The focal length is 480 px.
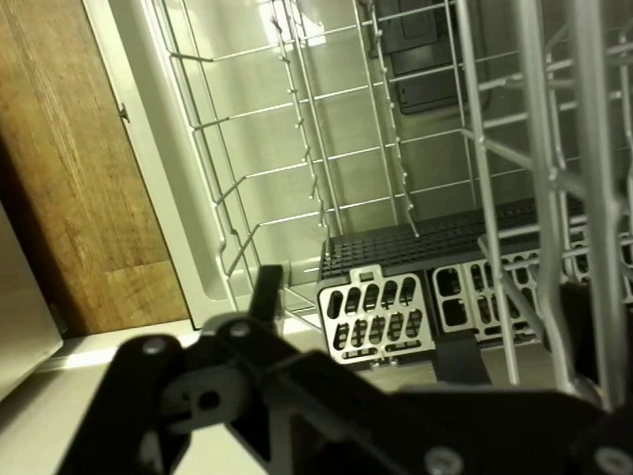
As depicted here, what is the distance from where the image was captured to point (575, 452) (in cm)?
7.6

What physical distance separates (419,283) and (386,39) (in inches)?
12.00

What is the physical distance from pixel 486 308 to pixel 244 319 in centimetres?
33.9

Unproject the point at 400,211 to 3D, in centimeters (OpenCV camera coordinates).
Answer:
(10.8, -3.3, 61.8)

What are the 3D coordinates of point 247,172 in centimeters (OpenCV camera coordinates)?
(-8.7, -8.2, 61.2)

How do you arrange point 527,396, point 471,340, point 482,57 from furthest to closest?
point 482,57 → point 471,340 → point 527,396

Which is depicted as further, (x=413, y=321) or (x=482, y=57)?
(x=482, y=57)

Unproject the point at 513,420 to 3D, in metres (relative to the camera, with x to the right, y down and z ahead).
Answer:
(0.036, 0.034, 0.088)

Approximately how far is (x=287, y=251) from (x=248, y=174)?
113 mm

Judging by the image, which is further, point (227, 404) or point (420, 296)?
point (420, 296)

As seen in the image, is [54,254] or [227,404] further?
[54,254]

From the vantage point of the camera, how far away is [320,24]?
0.56 m

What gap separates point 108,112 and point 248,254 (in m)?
0.34

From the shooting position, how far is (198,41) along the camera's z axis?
1.880 feet

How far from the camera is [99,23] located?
0.54 metres

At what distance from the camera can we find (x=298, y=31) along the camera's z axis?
565 mm

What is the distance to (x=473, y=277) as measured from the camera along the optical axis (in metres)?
0.41

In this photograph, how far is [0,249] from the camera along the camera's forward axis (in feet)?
2.40

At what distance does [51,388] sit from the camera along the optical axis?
0.74 meters

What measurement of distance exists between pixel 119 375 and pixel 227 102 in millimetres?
533

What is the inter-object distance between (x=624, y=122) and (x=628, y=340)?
0.53 metres

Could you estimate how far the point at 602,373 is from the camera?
12.6cm

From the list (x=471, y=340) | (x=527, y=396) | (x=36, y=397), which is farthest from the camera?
(x=36, y=397)
